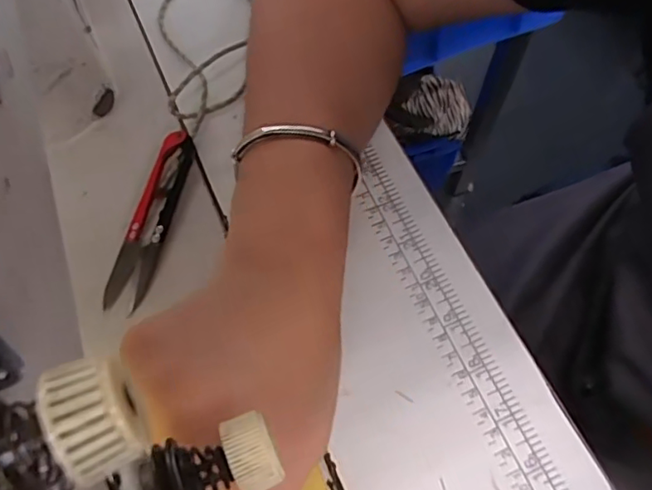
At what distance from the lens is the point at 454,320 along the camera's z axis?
0.296 metres

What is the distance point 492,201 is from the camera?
115.6 cm

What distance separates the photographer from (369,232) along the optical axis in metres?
0.318

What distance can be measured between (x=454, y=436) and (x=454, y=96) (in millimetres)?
585

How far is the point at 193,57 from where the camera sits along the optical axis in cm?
37.3

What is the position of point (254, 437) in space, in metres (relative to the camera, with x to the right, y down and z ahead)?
(-0.018, 0.049, 0.149)

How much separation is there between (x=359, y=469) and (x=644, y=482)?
0.861ft

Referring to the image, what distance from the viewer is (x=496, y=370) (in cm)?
28.5

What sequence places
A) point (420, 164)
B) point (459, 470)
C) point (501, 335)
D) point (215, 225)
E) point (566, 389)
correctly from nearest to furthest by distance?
point (459, 470), point (501, 335), point (215, 225), point (566, 389), point (420, 164)

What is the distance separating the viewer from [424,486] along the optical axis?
0.864 feet

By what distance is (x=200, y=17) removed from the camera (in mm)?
384

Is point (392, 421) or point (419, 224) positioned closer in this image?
point (392, 421)

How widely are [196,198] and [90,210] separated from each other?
6.1 cm

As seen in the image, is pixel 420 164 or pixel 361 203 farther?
pixel 420 164

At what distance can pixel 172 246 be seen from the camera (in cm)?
31.2

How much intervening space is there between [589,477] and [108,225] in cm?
27.9

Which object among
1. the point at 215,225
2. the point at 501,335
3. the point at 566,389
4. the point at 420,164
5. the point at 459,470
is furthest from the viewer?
the point at 420,164

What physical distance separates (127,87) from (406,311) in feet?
0.728

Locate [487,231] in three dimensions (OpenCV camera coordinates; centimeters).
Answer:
(14.2, -1.2, 50.8)

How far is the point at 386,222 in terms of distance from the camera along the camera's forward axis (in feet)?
1.050

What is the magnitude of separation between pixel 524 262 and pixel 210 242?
259mm

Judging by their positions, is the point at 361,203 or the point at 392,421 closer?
the point at 392,421

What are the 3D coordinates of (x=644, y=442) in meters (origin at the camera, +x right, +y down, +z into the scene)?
(0.234, 0.144, 0.423)
